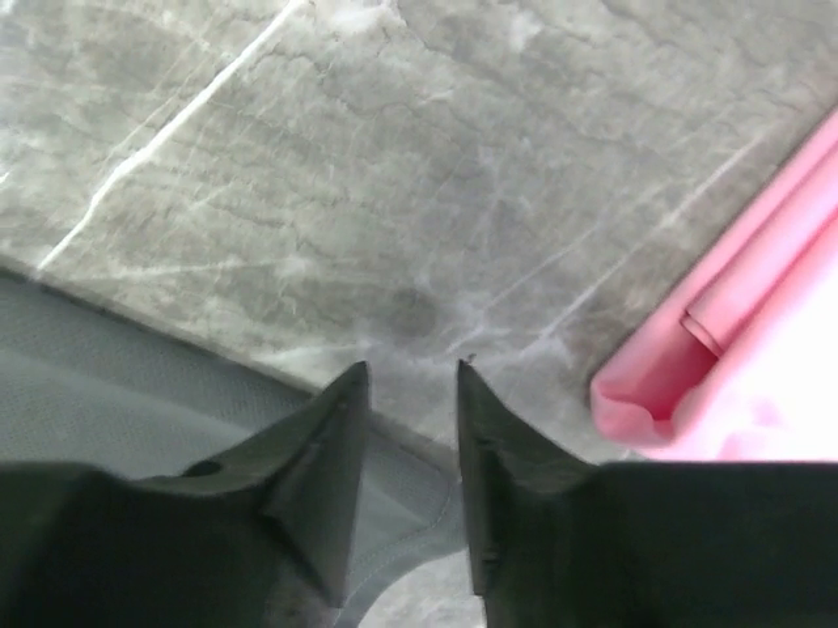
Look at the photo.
For the fingers to line up with the cloth at 726,376, the hand should shift 0.099 m right.
The approach-axis offset between the TCP and the cloth at 726,376 is 0.007 m.
